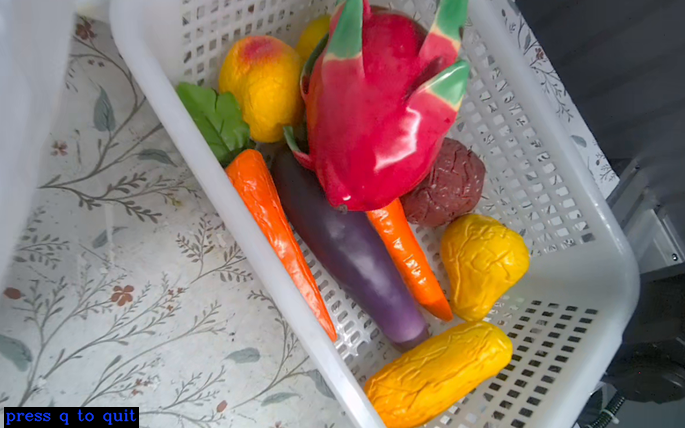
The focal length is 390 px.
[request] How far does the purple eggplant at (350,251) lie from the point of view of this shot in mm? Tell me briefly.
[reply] The estimated depth of the purple eggplant at (350,251) from the camera is 283 mm.
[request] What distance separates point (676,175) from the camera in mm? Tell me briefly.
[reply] From the lens, point (676,175) is about 579 mm away.
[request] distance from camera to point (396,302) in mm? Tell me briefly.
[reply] The distance from the camera to point (396,302) is 299 mm.
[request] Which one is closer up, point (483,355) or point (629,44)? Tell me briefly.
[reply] Of the two, point (483,355) and point (629,44), the one nearest the camera is point (483,355).
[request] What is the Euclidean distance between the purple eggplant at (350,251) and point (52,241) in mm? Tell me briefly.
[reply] From the purple eggplant at (350,251) to point (52,241) it is 200 mm.
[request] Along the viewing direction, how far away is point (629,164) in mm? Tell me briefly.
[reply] The camera sees point (629,164) at a depth of 593 mm.
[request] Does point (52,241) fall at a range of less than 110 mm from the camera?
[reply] no
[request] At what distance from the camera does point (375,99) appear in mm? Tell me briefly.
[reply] The distance from the camera to point (375,99) is 221 mm.
